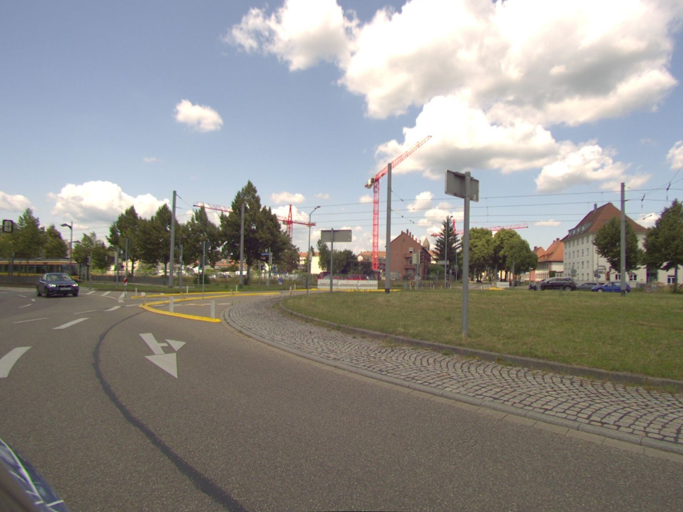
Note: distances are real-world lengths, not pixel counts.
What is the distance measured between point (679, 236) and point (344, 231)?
162 ft

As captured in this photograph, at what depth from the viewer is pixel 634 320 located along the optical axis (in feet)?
33.7

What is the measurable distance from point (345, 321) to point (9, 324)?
10260 millimetres

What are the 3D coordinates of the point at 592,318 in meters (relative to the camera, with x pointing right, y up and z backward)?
(6.54, -1.60, -10.85)

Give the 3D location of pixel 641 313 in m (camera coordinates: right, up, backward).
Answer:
(8.84, -1.64, -12.22)

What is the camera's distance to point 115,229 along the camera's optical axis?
256 ft

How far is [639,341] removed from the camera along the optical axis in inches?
299

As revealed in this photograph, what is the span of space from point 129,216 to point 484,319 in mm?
81463

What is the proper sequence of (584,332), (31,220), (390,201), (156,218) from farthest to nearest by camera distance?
(156,218) → (31,220) → (390,201) → (584,332)

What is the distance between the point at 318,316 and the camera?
1207 cm

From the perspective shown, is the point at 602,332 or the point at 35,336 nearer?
the point at 602,332

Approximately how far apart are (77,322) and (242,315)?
475 cm

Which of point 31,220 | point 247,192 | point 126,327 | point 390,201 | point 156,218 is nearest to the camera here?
point 126,327

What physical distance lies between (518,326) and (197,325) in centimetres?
836

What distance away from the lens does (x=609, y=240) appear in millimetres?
64966

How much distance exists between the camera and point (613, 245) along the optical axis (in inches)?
2581

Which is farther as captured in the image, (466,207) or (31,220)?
(31,220)

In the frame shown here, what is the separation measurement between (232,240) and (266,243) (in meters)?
5.38

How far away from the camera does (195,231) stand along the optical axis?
6695cm

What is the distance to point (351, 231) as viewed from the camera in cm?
2690

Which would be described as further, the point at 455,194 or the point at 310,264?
the point at 310,264

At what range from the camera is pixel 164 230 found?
7726cm

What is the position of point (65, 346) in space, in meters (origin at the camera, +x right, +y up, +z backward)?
(-5.58, -1.77, -8.84)
